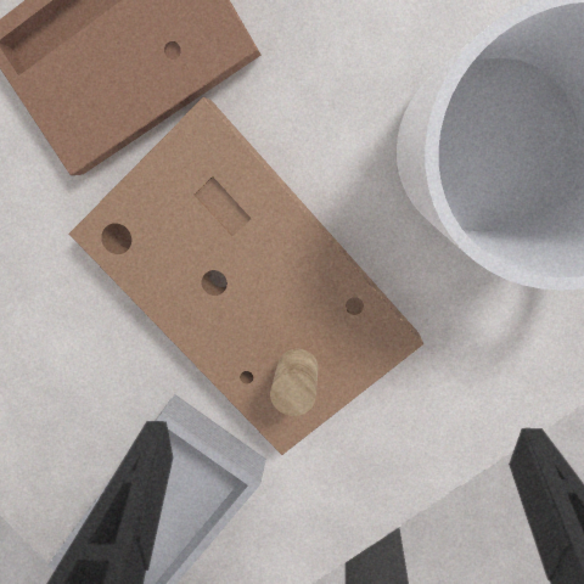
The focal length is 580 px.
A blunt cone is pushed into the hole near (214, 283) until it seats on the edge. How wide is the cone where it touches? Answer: 1.4 centimetres
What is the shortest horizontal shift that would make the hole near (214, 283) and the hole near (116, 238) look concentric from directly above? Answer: 5.8 centimetres
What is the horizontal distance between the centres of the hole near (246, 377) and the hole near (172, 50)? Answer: 17.6 centimetres
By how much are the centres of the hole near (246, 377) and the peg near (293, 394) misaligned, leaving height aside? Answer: 2.9 centimetres
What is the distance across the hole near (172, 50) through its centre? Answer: 0.9 centimetres
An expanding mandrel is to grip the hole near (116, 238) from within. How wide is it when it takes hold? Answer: 1.7 centimetres
